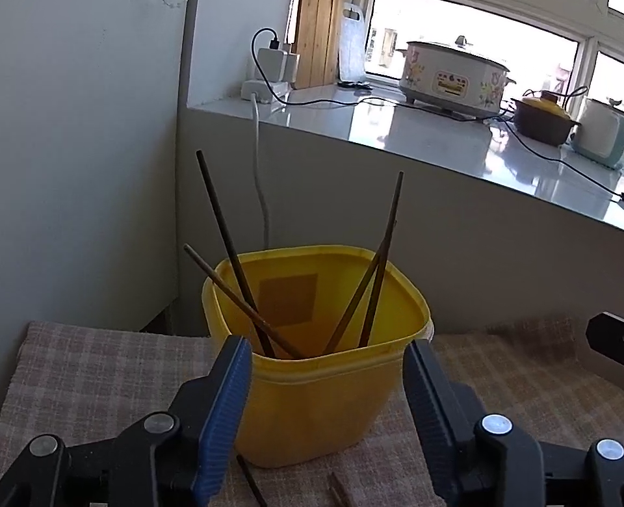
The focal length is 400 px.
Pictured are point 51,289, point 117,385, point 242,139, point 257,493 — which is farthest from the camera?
point 242,139

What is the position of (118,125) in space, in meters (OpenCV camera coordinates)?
(-0.220, -0.143, 0.401)

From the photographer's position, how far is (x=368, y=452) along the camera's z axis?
30.8 cm

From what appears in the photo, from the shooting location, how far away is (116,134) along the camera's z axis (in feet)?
1.315

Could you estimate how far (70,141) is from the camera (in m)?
0.340

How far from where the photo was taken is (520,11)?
848 mm

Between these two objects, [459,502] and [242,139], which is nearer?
[459,502]

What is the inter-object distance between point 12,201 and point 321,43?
728 mm

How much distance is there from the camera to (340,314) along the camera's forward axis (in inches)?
13.52

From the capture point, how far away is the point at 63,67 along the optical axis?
29.4 cm

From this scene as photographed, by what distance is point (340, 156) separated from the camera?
0.455 m

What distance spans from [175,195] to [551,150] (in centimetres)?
75.9

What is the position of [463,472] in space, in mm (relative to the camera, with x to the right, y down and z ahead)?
(30, 44, 67)

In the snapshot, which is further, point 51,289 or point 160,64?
point 160,64

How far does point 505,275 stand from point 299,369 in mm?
343

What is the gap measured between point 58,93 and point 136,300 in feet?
1.065

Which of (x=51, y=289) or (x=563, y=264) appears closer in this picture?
(x=51, y=289)

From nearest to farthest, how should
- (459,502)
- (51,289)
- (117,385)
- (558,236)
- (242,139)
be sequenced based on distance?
(459,502)
(117,385)
(51,289)
(558,236)
(242,139)

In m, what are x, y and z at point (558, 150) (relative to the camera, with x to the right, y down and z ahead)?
(0.571, -0.238, 0.784)

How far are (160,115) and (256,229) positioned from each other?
198mm

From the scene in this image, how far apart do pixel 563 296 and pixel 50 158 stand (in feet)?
1.961

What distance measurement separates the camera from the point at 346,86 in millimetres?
933

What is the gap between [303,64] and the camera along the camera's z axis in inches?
29.58
